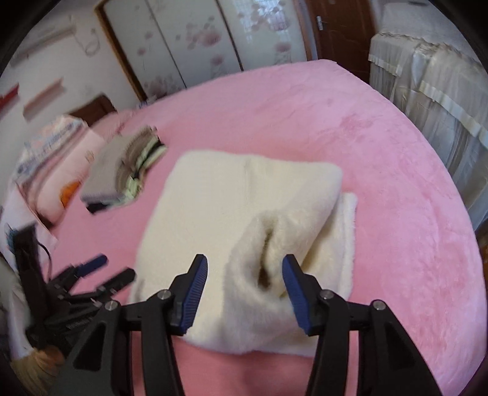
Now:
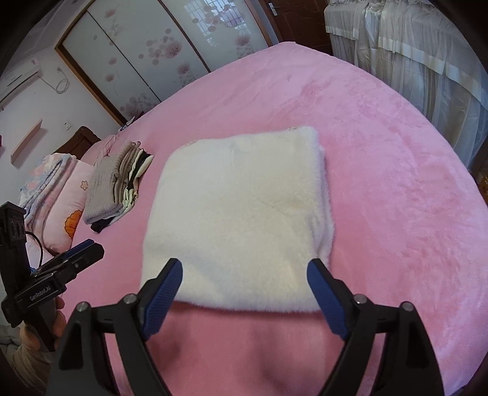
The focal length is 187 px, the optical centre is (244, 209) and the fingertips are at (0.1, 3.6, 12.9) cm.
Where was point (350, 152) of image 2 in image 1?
[383, 212]
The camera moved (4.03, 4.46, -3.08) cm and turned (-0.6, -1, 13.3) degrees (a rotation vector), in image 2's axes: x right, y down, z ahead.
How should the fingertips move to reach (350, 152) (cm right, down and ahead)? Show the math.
Match in image 1: (383, 212)
Lens distortion: too large to triangulate
Depth ≈ 25.0 cm
Right of the camera ≈ 16.7 cm
Down from the camera ≈ -9.0 cm
From the fingertips = (right, down, depth) − fingertips = (16.7, -9.0, 25.0) − (0.1, 3.6, 12.9) = (16.6, -12.6, 12.1) cm
Would closing now pinch that exact spot? no
